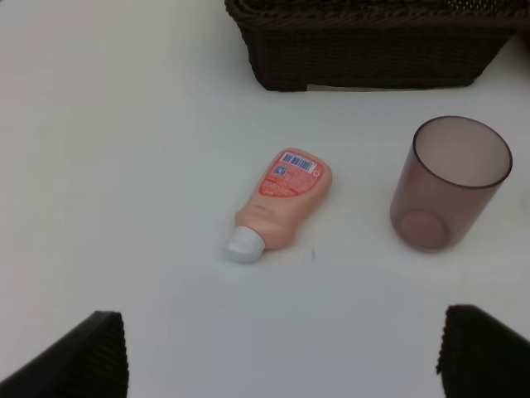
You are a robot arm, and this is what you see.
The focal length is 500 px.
(1) Suppose the cup stays put and the tube gets nudged toward it. Seen from the camera, does the tube slide left or right?
Solution: right
(2) If the image were flipped left-to-right, on which side of the tube would the cup be, left or right?
Solution: left
(3) Which side of centre would the dark basket at (x=373, y=42) appear on in a copy of this photo wrongly mirrored left-to-right once, right or left?
Solution: left
